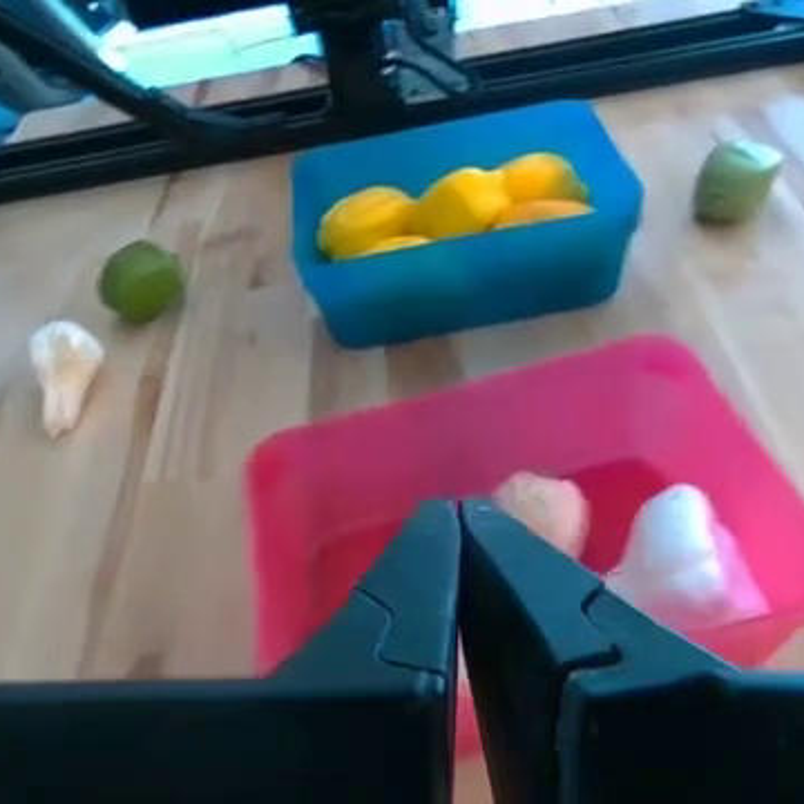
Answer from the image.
Determine the physical width of the green fruit near (144, 278).
[1] 4.9 cm
[2] 9.5 cm
1

I need the length of the bulb near (63, 347).
[1] 3.0 cm
[2] 0.8 cm
[3] 1.5 cm
[4] 5.8 cm
4

Which is at a greater distance from the camera, the blue bin or the green fruit near (144, 278)?
[1] the green fruit
[2] the blue bin
1

Please report the distance between the lens and the bulb near (63, 347).
[1] 8.8 cm
[2] 41.1 cm
[3] 19.0 cm
[4] 4.1 cm
2

